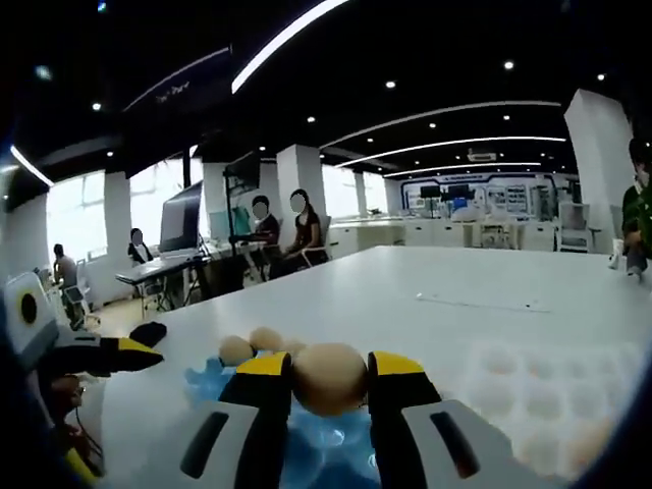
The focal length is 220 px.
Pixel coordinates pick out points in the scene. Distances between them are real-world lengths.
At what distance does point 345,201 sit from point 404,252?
5274 mm

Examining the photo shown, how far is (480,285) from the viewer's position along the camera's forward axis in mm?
421

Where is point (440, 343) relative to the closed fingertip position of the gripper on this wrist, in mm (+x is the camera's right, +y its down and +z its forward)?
(146, 73, 129)

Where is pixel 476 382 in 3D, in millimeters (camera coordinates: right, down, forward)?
(133, 117, 135)

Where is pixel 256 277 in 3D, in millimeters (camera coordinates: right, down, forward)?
(-776, 259, 2183)

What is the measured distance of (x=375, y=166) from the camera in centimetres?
593.5

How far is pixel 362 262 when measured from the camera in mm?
812

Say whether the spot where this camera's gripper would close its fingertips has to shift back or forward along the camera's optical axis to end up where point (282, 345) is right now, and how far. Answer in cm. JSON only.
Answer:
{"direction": "forward", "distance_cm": 9.3}

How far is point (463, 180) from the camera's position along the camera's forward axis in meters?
5.652

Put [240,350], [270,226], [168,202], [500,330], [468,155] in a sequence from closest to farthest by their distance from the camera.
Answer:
[240,350], [500,330], [168,202], [270,226], [468,155]

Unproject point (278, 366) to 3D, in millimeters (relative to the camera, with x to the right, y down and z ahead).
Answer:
(-23, 50, 85)

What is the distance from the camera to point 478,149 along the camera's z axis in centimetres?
475.2

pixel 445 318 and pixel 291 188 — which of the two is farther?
pixel 291 188

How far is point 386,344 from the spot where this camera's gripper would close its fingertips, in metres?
0.188

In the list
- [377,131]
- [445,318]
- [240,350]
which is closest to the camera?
[240,350]

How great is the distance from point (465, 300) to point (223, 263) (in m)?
2.164

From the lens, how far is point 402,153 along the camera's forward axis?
553.5cm

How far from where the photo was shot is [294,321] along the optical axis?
0.393 m

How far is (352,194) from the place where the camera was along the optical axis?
19.796 ft

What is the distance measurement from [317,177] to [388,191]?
8.258 feet

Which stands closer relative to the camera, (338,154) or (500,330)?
(500,330)

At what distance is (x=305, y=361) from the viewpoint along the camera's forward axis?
0.095 m

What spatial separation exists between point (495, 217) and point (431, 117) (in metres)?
2.526

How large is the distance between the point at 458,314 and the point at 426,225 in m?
2.502

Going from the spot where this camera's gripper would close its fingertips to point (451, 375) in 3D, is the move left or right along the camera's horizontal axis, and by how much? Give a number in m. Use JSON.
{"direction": "right", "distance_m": 0.130}

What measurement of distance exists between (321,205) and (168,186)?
3.622 metres

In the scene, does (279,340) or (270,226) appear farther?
(270,226)
